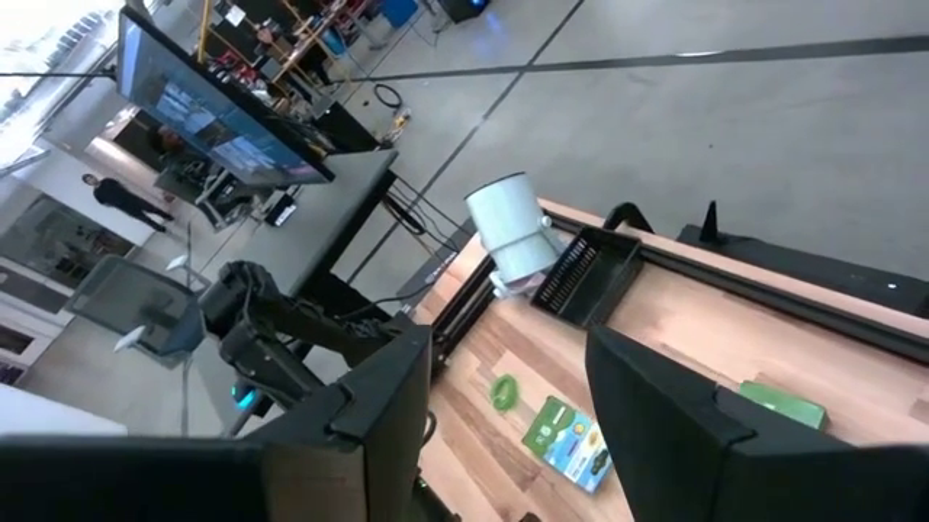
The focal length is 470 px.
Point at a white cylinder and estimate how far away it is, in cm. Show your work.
Pixel: (504, 209)
Edges: (495, 182), (532, 273)
Size in pixels = sqrt((532 - 495)**2 + (273 - 182)**2) = 98 px
Actual size ~ 14.9 cm
Distance = focal length * actual size / size in pixels = 470 * 14.9 / 98 = 71.5 cm
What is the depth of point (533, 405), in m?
0.676
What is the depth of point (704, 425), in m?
0.062
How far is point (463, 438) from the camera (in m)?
0.722
